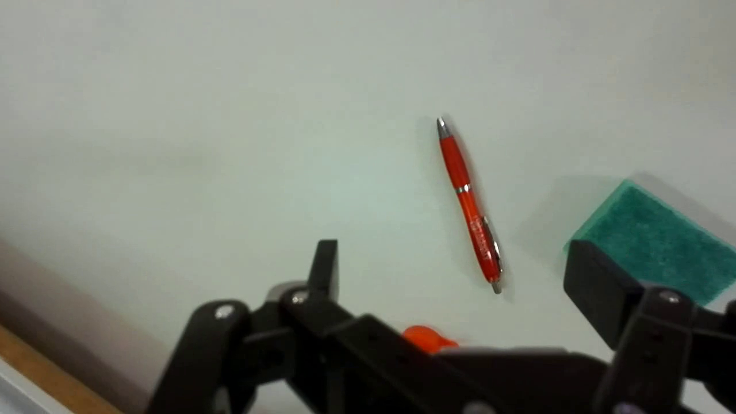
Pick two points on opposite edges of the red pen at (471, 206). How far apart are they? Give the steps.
True size: about 14.0 cm
Endpoints: (441, 117), (500, 290)
Apparent size = sqrt((500 - 441)^2 + (290 - 117)^2) = 183 px
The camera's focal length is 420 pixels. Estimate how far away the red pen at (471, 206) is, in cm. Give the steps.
Depth = focal length * true size / apparent size = 420 * 14.0 / 183 = 32.1 cm
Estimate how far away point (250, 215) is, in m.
0.401
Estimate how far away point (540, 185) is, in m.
0.296
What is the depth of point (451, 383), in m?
0.075
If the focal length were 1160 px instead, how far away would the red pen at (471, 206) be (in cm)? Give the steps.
Depth = focal length * true size / apparent size = 1160 * 14.0 / 183 = 88.7 cm
